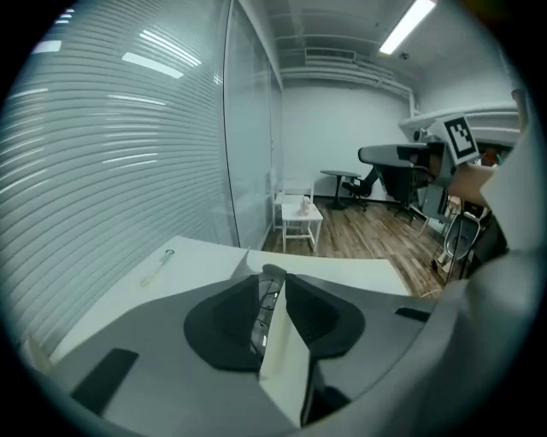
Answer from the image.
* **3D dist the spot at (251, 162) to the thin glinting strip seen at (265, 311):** 995 millimetres.
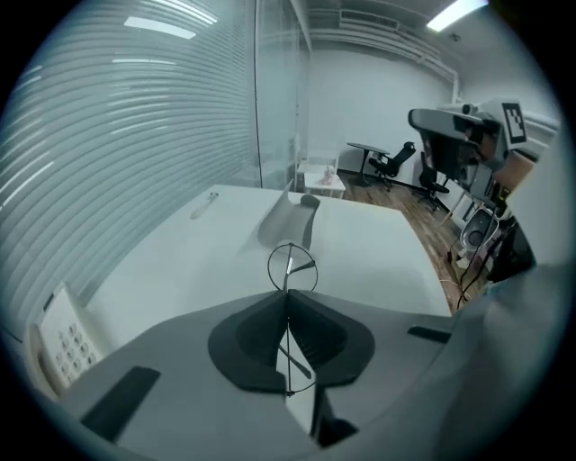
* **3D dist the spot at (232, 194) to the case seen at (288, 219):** 190 millimetres.
